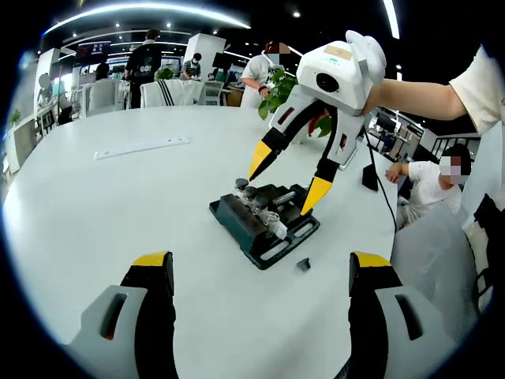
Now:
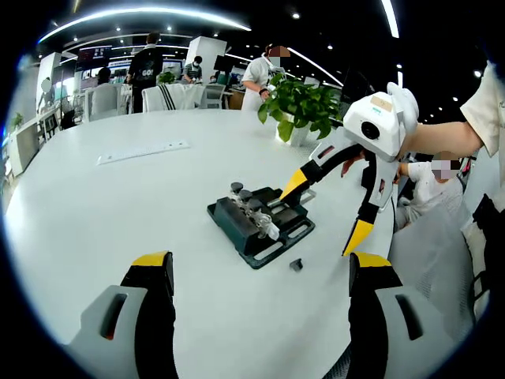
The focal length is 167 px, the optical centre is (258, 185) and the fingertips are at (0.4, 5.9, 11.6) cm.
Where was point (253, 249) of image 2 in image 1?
[259, 248]
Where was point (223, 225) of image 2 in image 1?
[227, 223]
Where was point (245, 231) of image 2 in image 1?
[251, 230]
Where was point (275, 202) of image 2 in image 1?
[281, 200]
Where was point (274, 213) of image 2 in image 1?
[280, 211]
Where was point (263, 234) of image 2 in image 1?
[270, 233]
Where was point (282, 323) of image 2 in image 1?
[285, 324]
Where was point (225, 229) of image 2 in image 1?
[229, 227]
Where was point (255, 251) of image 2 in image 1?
[261, 251]
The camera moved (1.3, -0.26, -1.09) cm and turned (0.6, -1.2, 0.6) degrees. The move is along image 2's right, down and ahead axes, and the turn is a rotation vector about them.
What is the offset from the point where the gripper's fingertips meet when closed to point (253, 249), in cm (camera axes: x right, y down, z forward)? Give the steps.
Same point in image 1: (259, 248)
Lens distortion: small
With the camera's turn undone = (259, 248) rotated by (-0.6, 1.2, -0.6) degrees = (263, 250)
Disparity in x = 263 - 253 = 10 px
Pixels from centre = 263 - 258 = 5 px
Depth = (focal length * move right - pixels from centre * move ahead) / disparity = (167 * 1.3 - 5 * (-1.09)) / 10 = (217.1 - (-5.45)) / 10 = 222.55 / 10 = 22.3 cm
Right of the camera ≈ -0.7 cm
Down from the camera ≈ 8.9 cm
From the fingertips = (right, down, depth) - fingertips = (-0.7, 8.9, 22.3) - (0.4, 5.9, 11.6) = (-1.1, 3.0, 10.7) cm
Between the fingers? no
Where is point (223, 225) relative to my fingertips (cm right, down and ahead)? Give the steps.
Same point in image 1: (227, 223)
Lens distortion: small
With the camera's turn undone = (227, 223) rotated by (-0.6, 1.2, -0.6) degrees = (231, 225)
Disparity in x = 231 - 223 = 8 px, too small to triangulate
Estimated depth ≈ 23.2 cm
Right of the camera ≈ -5.1 cm
Down from the camera ≈ 5.7 cm
From the fingertips = (right, down, depth) - fingertips = (-5.1, 5.7, 23.2) - (0.4, 5.9, 11.6) = (-5.5, -0.2, 11.6) cm
Between the fingers? no
